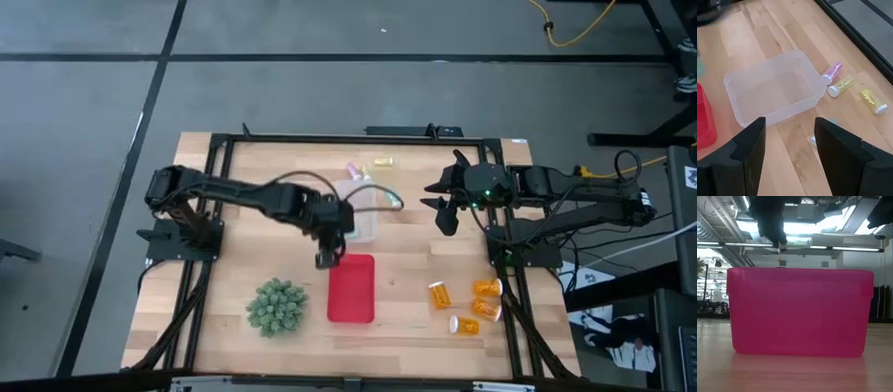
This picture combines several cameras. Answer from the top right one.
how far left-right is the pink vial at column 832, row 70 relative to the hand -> Roughly 132 millimetres to the right for the pink vial at column 832, row 70.
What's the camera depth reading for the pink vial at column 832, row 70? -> It's 417 millimetres away.
